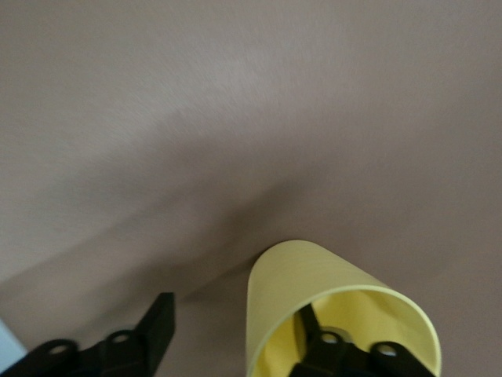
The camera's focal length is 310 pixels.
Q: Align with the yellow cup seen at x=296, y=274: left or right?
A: right
